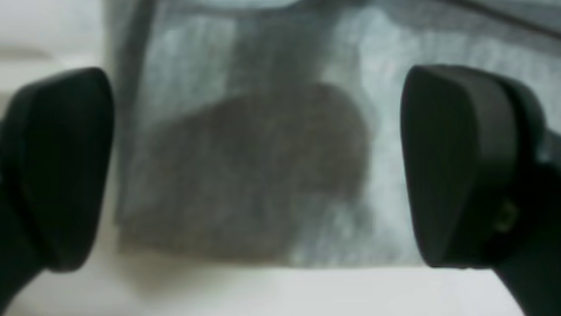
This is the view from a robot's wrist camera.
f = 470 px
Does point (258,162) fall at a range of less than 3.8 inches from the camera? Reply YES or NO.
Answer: NO
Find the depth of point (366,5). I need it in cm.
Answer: about 12.6 centimeters
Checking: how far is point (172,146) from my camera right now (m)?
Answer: about 0.138 meters
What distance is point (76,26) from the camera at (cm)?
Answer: about 14.2 centimeters
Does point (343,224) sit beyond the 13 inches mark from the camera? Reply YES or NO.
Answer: NO
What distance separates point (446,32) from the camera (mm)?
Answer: about 132 millimeters
